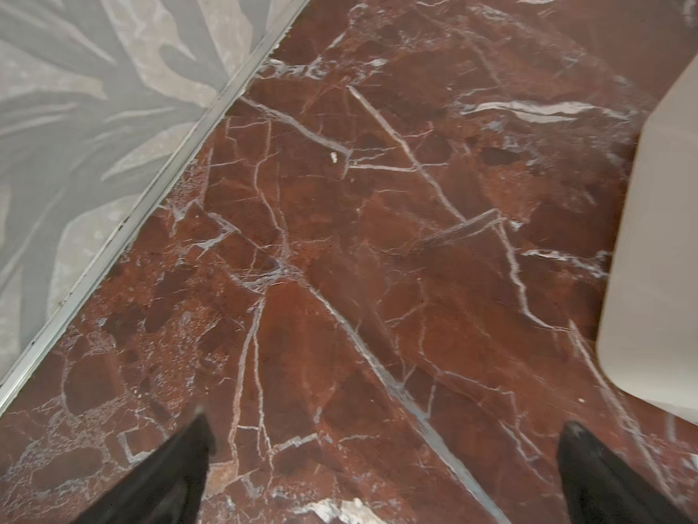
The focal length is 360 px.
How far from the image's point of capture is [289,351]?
0.23 m

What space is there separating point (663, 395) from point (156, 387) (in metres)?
0.28

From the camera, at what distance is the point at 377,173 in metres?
0.26

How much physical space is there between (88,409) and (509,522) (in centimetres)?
25.1

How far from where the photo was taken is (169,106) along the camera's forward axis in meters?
0.32

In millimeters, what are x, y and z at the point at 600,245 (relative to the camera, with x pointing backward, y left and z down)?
(-220, -167, -10)

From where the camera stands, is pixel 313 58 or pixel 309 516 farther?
pixel 313 58

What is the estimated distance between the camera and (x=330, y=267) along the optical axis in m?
0.24

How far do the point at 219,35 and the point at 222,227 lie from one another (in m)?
0.19

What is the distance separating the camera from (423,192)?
0.25 metres

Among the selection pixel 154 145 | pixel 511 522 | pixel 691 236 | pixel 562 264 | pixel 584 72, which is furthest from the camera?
pixel 154 145

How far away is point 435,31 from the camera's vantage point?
0.950ft

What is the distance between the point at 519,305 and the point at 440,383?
0.221ft

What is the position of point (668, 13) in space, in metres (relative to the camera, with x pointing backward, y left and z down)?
(-0.264, -0.267, -0.194)

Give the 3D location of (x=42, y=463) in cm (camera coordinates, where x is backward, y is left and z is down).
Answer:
(-23.3, 17.7, 10.9)

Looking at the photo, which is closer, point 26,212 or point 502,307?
point 502,307

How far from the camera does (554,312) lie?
21.4cm

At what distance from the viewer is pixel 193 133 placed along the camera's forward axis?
35.1cm

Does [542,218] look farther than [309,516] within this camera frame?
Yes

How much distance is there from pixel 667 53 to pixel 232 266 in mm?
367

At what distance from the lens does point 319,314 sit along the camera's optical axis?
0.769 ft

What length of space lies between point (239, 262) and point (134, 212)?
0.14 metres

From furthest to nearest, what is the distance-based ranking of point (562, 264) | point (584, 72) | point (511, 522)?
1. point (584, 72)
2. point (562, 264)
3. point (511, 522)
